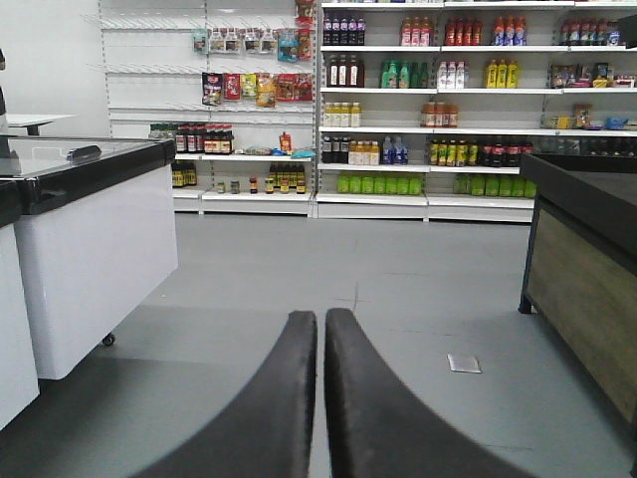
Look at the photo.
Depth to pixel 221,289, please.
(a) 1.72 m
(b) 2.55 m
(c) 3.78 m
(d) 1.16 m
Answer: (b) 2.55 m
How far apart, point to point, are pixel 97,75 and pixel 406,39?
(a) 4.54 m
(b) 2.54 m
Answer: (b) 2.54 m
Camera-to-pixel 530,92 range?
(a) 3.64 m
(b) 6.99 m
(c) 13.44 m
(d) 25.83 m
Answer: (a) 3.64 m
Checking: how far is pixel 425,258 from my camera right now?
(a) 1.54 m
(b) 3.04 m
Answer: (b) 3.04 m
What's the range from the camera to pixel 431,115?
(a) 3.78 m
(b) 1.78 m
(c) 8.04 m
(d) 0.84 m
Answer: (a) 3.78 m
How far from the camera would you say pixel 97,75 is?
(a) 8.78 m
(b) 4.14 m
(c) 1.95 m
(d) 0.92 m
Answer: (b) 4.14 m
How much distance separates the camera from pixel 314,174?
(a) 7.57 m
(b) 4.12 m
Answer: (b) 4.12 m
